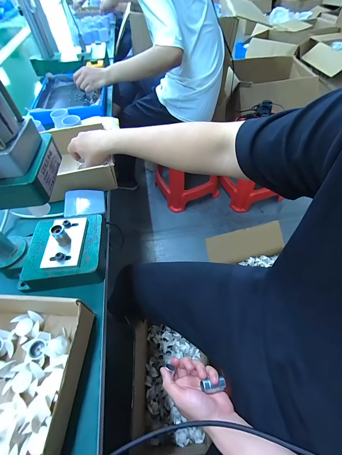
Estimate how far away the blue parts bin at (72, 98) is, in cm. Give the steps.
Endpoints: (28, 110), (107, 91)
Actual span: about 29.8 cm
Span in the image = sqrt((107 - 28)^2 + (110 - 91)^2) = 81 px
Focal length: about 220 px
Distance from the camera = focal length * actual span / span in the image = 220 * 29.8 / 81 = 80.9 cm
